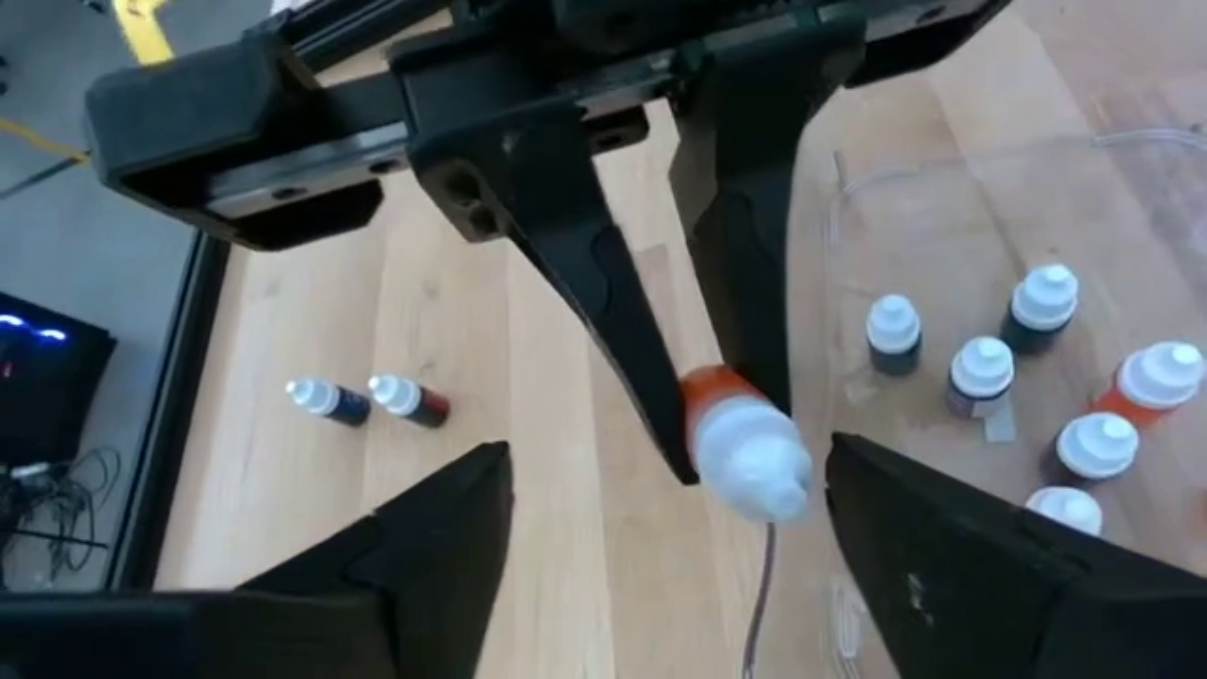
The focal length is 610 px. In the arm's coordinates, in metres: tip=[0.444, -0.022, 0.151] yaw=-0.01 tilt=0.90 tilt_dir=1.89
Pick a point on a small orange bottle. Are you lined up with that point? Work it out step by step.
Small orange bottle: at (747, 449)
Going straight down, the gripper lands at: (786, 569)
Error right in the image ≈ 0.015 m, after correcting for the viewing angle (in raw pixels, the point is left of the landing spot)
Error up in the image ≈ -0.002 m
Image right, in the arm's axes = (cos(yaw), sin(yaw)) = (cos(-0.01), sin(-0.01)) = (1.000, -0.010)
Image up, in the arm's axes = (-sin(yaw), cos(yaw)) = (0.010, 1.000)
Move = error right × image right + error up × image up = 0.015 × (1.000, -0.010) + (-0.002) × (0.010, 1.000) = (0.015, -0.002) m
Target = tip + move = (0.444, -0.022) + (0.015, -0.002) = (0.459, -0.024) m
Distance to move = √(0.015² + (-0.002)²) = 0.015 m
Lined up (within 0.02 m)? 0.015 < 0.02, so yes
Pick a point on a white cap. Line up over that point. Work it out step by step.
White cap: at (983, 364)
Going straight down, the gripper lands at: (786, 569)
Error right in the image ≈ 0.075 m
Error up in the image ≈ 0.052 m
Image right, in the arm's axes = (cos(yaw), sin(yaw)) = (cos(-0.01), sin(-0.01)) = (1.000, -0.010)
Image up, in the arm's axes = (-sin(yaw), cos(yaw)) = (0.010, 1.000)
Move = error right × image right + error up × image up = 0.075 × (1.000, -0.010) + 0.052 × (0.010, 1.000) = (0.076, 0.051) m
Target = tip + move = (0.444, -0.022) + (0.076, 0.051) = (0.520, 0.029) m
Distance to move = √(0.076² + 0.051²) = 0.092 m
Lined up already (within 0.02 m)? 0.092 ≥ 0.02, so no
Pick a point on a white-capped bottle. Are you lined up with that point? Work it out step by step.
White-capped bottle: at (1041, 310)
Going straight down, the gripper lands at: (786, 569)
Error right in the image ≈ 0.097 m
Error up in the image ≈ 0.069 m
Image right, in the arm's axes = (cos(yaw), sin(yaw)) = (cos(-0.01), sin(-0.01)) = (1.000, -0.010)
Image up, in the arm's axes = (-sin(yaw), cos(yaw)) = (0.010, 1.000)
Move = error right × image right + error up × image up = 0.097 × (1.000, -0.010) + 0.069 × (0.010, 1.000) = (0.098, 0.068) m
Target = tip + move = (0.444, -0.022) + (0.098, 0.068) = (0.542, 0.046) m
Distance to move = √(0.098² + 0.068²) = 0.119 m
Lined up (within 0.02 m)? 0.119 ≥ 0.02, so no
